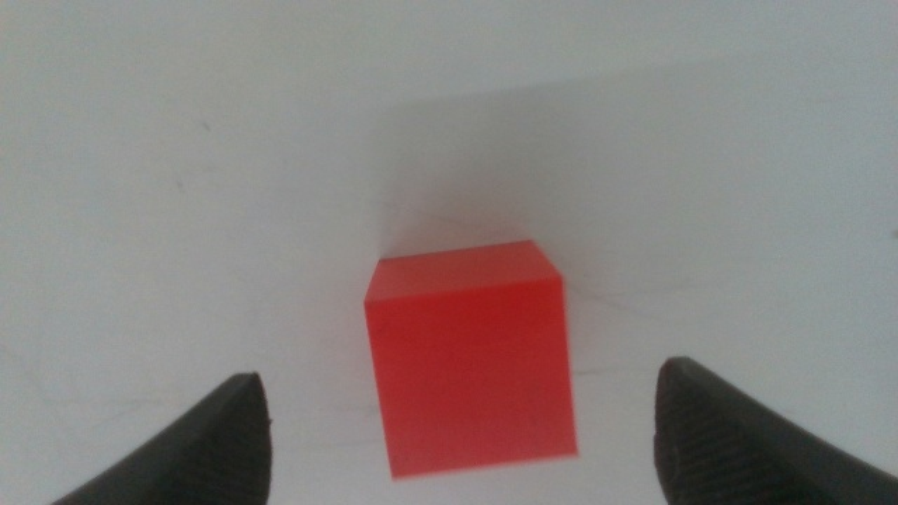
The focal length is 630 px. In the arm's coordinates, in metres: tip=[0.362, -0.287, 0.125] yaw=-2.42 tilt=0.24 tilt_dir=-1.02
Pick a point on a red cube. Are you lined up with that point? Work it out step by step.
Red cube: pixel (463, 306)
Spot straight below the gripper: (469, 376)
Gap right in the image ≈ 0.000 m
Gap up in the image ≈ 0.015 m
Image right, in the arm's axes = (cos(yaw), sin(yaw)) = (cos(-2.42), sin(-2.42)) = (-0.751, -0.661)
Image up, in the arm's axes = (-sin(yaw), cos(yaw)) = (0.661, -0.751)
Move = gap right * image right + gap up * image up = 0.000 * (-0.751, -0.661) + 0.015 * (0.661, -0.751) = (0.010, -0.011) m
Target = tip + move = (0.362, -0.287) + (0.010, -0.011) = (0.372, -0.298) m
Length of the move = sqrt(0.010^2 + (-0.011)^2) = 0.015 m
Lined up (within 0.02 m)? 0.015 < 0.02, so yes
